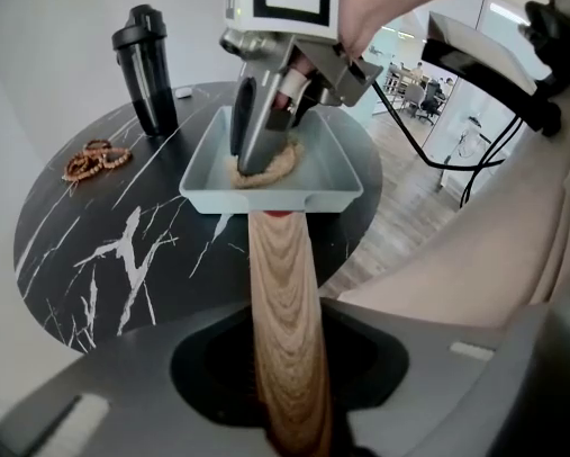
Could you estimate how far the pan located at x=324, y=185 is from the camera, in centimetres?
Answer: 19.4 cm
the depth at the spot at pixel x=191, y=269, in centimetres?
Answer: 13.2 cm
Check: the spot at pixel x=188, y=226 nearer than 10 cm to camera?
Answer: No
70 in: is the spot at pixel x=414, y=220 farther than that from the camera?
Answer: No
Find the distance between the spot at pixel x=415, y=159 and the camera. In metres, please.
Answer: 1.648 m
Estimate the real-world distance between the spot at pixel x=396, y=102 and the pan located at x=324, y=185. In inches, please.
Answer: 164.9 in
